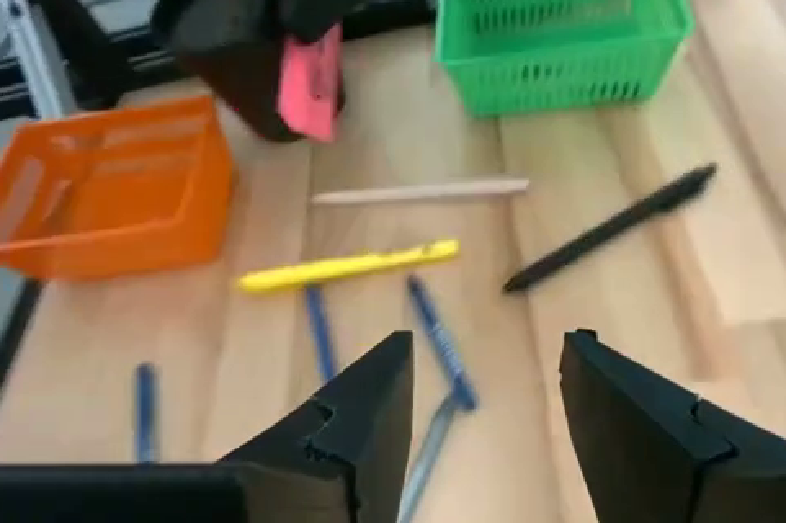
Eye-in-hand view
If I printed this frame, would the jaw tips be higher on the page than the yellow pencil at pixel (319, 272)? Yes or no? No.
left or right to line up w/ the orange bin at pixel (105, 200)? My answer: left.
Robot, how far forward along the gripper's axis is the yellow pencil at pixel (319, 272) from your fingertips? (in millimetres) That'd be 202 mm.
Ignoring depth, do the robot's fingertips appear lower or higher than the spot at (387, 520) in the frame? In the frame, the robot's fingertips appear higher than the spot at (387, 520).
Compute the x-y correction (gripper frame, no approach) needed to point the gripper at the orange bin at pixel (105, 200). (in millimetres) To line the gripper up with the orange bin at pixel (105, 200) in its own frame, it should move 269 mm to the left and 42 mm down.
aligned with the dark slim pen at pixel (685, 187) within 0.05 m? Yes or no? no
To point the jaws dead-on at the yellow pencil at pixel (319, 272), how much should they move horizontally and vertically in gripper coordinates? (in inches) You'd move 3.4 in to the left and 2.5 in down.
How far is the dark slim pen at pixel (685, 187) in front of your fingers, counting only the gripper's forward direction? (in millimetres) About 203 mm along the axis.
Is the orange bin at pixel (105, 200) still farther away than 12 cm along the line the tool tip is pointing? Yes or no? yes
